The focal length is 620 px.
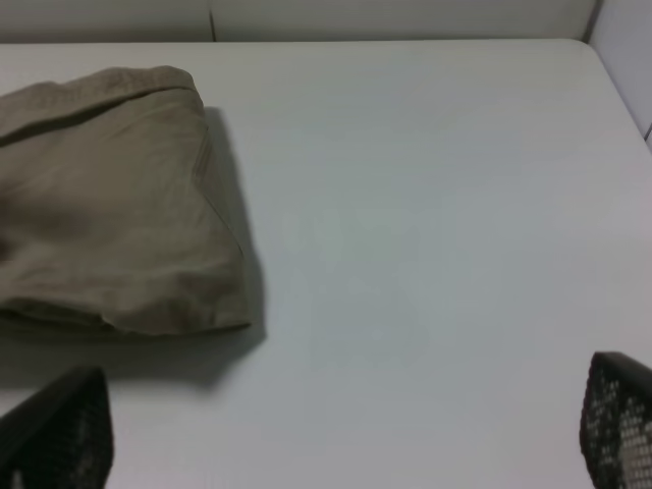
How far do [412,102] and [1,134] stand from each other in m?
0.365

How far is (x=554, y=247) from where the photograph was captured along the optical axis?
0.494m

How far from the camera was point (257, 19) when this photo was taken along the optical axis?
66.4cm

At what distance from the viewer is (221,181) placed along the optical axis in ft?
1.636

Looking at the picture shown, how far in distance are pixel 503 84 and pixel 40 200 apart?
446 mm

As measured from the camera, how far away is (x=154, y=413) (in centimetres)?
39.6

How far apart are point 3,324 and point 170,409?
0.116 meters

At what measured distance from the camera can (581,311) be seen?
45.5 centimetres

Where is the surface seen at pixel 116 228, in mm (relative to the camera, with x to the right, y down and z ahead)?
(-152, -12, 448)

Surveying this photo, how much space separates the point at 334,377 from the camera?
41.5 cm

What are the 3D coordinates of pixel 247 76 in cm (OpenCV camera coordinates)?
(-8.2, -17.1, 63.1)

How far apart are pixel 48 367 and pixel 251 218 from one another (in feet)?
0.603

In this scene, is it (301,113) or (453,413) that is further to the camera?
(301,113)

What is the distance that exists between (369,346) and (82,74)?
414 mm

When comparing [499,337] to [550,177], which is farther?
[550,177]

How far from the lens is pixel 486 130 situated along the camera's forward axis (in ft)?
1.921

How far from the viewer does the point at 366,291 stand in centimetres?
46.2

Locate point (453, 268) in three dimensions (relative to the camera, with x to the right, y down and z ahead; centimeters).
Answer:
(9.7, 1.8, 47.8)

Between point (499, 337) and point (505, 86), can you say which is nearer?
point (499, 337)

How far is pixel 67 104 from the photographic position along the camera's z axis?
540mm

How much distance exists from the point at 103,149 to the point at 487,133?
0.340m
